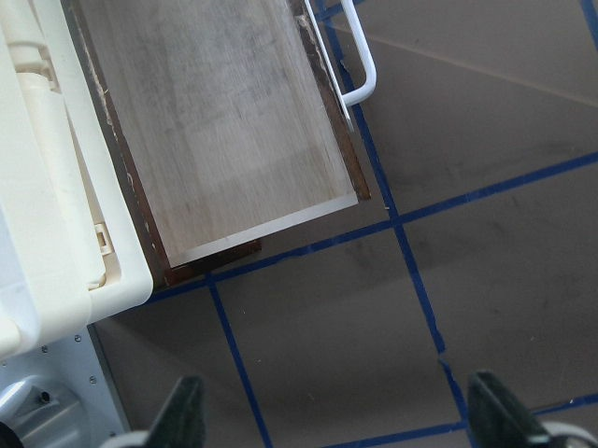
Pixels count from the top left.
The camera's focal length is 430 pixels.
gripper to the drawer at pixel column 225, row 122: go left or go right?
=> Left.
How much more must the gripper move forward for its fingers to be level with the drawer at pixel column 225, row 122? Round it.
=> Still 0.23 m.
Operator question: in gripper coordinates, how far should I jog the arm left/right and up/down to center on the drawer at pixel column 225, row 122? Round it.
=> Move the gripper 0.08 m left and 0.13 m up.
